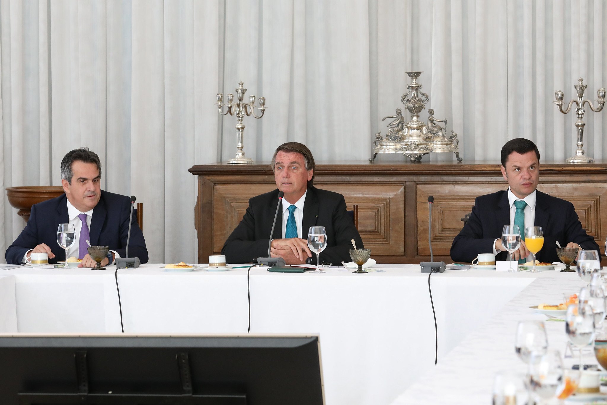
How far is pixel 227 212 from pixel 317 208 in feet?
6.58

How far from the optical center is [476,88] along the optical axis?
391 inches

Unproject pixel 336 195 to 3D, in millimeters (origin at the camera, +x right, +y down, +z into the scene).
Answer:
(159, -31, 6632)

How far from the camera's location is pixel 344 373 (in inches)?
188

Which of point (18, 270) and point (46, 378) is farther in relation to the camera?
point (18, 270)

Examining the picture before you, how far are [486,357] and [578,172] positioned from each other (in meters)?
5.69

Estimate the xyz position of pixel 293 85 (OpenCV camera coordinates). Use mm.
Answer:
(-77, -881, 10444)

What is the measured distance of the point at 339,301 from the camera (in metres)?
4.88

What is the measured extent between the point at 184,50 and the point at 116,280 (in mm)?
5570

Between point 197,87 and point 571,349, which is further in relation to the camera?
point 197,87

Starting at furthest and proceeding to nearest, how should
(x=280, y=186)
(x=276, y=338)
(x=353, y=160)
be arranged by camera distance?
(x=353, y=160), (x=280, y=186), (x=276, y=338)

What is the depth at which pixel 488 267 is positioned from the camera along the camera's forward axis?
17.6 ft

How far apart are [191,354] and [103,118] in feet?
27.7

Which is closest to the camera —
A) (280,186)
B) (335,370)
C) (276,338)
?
(276,338)

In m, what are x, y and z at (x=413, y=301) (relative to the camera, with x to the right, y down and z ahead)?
(0.38, 0.34, 4.82)

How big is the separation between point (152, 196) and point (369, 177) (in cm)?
265

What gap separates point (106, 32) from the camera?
35.0ft

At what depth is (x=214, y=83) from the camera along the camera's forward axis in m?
10.3

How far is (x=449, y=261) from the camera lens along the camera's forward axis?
8.21 metres

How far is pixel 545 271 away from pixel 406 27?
5.32 meters

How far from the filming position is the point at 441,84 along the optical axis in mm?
9994

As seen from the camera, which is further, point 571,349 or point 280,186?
point 280,186

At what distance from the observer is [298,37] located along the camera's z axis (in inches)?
406
